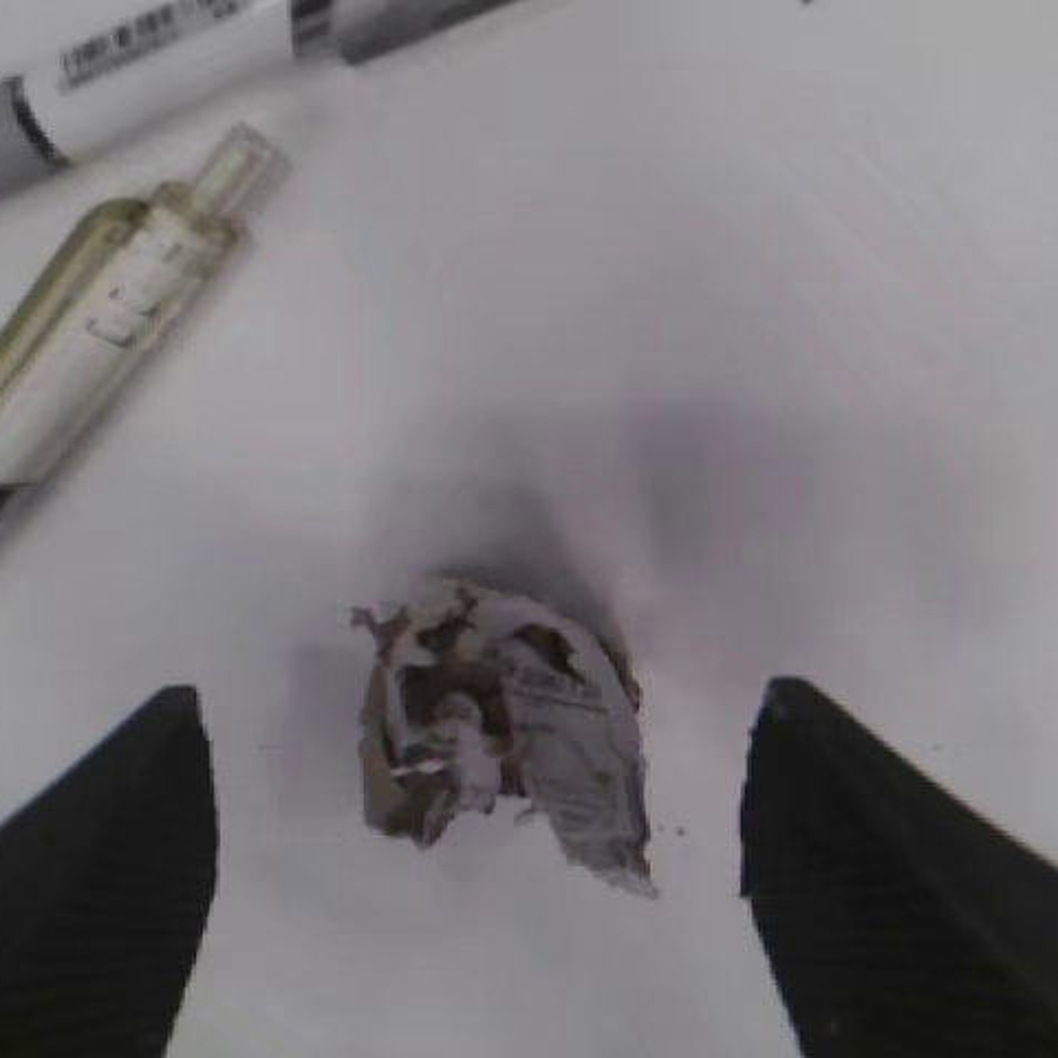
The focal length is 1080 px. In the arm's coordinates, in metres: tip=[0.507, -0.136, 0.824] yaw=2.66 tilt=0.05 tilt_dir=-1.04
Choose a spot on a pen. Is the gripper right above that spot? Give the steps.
Pen: at (40, 397)
Going straight down, the gripper lands at: (474, 666)
Offset right in the image ≈ -0.055 m
Offset up in the image ≈ 0.028 m
Image right, in the arm's axes = (cos(yaw), sin(yaw)) = (cos(2.66), sin(2.66)) = (-0.886, 0.463)
Image up, in the arm's axes = (-sin(yaw), cos(yaw)) = (-0.463, -0.886)
Move = offset right × image right + offset up × image up = -0.055 × (-0.886, 0.463) + 0.028 × (-0.463, -0.886) = (0.036, -0.050) m
Goal = tip + move = (0.507, -0.136) + (0.036, -0.050) = (0.543, -0.186) m
Length of the move = √(0.036² + (-0.050)²) = 0.062 m
Lined up (within 0.02 m)? 0.062 ≥ 0.02, so no
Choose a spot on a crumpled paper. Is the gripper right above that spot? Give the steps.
Crumpled paper: at (501, 739)
Going straight down, the gripper lands at: (474, 666)
Offset right in the image ≈ 0.003 m
Offset up in the image ≈ -0.013 m
Image right, in the arm's axes = (cos(yaw), sin(yaw)) = (cos(2.66), sin(2.66)) = (-0.886, 0.463)
Image up, in the arm's axes = (-sin(yaw), cos(yaw)) = (-0.463, -0.886)
Move = offset right × image right + offset up × image up = 0.003 × (-0.886, 0.463) + (-0.013) × (-0.463, -0.886) = (0.003, 0.013) m
Goal = tip + move = (0.507, -0.136) + (0.003, 0.013) = (0.510, -0.123) m
Length of the move = √(0.003² + 0.013²) = 0.013 m
Lined up (within 0.02 m)? 0.013 < 0.02, so yes
